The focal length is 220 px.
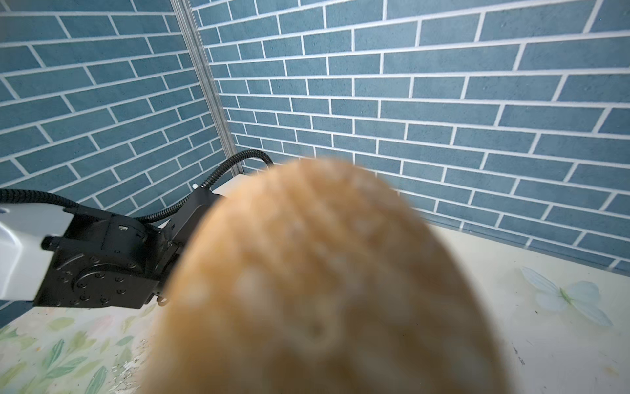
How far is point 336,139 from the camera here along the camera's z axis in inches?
23.67

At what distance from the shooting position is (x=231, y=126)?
2.642 ft

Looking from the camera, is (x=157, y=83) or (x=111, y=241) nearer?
(x=111, y=241)

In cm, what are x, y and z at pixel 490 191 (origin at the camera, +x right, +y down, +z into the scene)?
(36.6, -2.6, 47.2)

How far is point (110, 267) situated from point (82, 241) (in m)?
0.03

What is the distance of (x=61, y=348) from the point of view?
15.73 inches

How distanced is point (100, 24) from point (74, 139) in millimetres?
254

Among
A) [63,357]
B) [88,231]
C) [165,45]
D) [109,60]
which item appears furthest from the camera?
[165,45]

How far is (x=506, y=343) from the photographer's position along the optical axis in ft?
1.10

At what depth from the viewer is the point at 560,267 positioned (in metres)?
0.42

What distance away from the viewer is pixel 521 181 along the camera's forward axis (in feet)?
1.43

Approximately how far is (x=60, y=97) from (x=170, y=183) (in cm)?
29.0

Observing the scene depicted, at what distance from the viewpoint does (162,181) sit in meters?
0.69

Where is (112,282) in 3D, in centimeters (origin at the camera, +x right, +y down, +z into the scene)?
(-18.5, 6.5, 19.8)

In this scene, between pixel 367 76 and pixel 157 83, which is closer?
pixel 367 76

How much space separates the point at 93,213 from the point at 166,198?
1.923 feet

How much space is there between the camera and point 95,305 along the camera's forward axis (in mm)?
204

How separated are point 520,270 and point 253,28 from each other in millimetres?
786

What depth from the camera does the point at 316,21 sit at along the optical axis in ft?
1.58

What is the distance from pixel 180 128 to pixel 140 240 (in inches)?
24.02

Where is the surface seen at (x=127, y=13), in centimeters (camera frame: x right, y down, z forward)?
(-47.1, -43.9, 54.5)

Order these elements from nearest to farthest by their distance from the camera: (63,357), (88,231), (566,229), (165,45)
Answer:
(88,231), (63,357), (566,229), (165,45)
